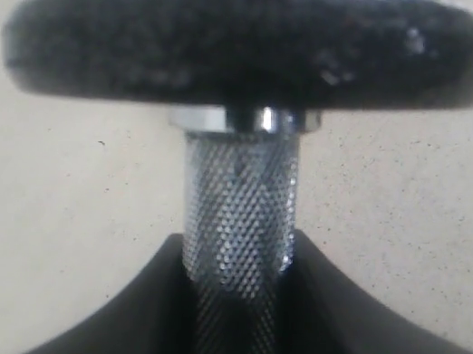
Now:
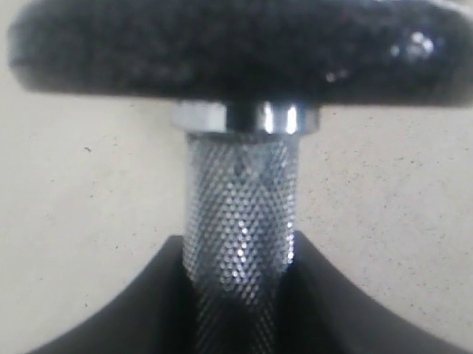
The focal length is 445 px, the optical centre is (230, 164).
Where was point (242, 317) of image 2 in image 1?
moved
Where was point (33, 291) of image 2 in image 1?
[53, 284]
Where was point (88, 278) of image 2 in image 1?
[107, 270]
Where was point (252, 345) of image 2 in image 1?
moved
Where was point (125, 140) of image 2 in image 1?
[138, 133]
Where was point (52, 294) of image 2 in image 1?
[72, 287]
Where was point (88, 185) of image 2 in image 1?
[103, 178]
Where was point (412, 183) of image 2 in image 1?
[430, 166]
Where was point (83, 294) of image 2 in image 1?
[103, 286]
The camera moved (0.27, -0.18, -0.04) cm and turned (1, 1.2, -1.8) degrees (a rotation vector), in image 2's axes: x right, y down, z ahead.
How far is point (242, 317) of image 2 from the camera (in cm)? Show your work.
Same point in image 1: it moved, so can't triangulate
Depth by eye ≈ 9.7 cm
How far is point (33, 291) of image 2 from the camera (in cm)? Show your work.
Same point in image 1: (53, 284)
Lens distortion: small
Corrected for the turn = (53, 284) rotated by (-1, -1.2, 1.8) degrees = (37, 288)
Disparity in x = 37 − 33 = 4 px, too small to triangulate
Depth by eye ≈ 24.4 cm
